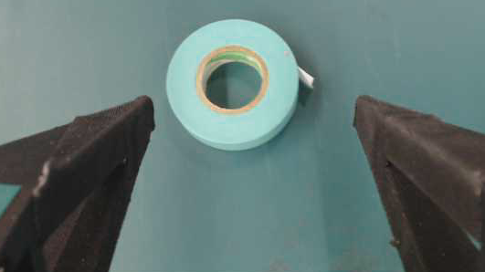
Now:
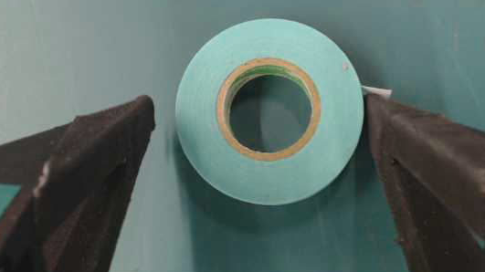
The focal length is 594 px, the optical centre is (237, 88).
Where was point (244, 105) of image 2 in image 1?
[216, 82]
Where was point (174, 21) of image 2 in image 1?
[167, 23]
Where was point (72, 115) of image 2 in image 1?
[89, 87]
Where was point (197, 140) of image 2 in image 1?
[181, 100]
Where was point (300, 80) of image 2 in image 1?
[255, 63]
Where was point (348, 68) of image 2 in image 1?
[289, 54]
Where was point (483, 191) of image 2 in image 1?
on the gripper
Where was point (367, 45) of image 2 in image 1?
[304, 42]
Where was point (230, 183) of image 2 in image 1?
[203, 129]
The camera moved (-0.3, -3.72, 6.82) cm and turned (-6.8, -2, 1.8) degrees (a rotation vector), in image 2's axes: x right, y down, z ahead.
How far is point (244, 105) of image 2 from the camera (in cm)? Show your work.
In image 1: (216, 82)
Lens distortion: small
Corrected for the turn = (216, 82) rotated by (6.8, 2, -1.8) degrees = (235, 11)
Shift in y = 11 - 105 = -94 px
Pixels from centre = 11 - 88 = -77 px
Depth = (focal length · move down - pixels from centre · move ahead) / shift = (594 · (-3.72) - (-77) · 6.82) / (-94) = (-2209.68 - (-525.14)) / (-94) = -1684.54 / (-94) = 17.9 cm
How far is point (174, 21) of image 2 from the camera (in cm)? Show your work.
In image 1: (167, 23)
Lens distortion: small
Corrected for the turn = (167, 23) rotated by (6.8, 2, -1.8) degrees = (184, -47)
Shift in y = -47 - 21 = -68 px
Pixels from centre = -47 - 88 = -135 px
Depth = (focal length · move down - pixels from centre · move ahead) / shift = (594 · (-3.72) - (-135) · 6.82) / (-68) = (-2209.68 - (-920.7)) / (-68) = -1288.98 / (-68) = 19.0 cm
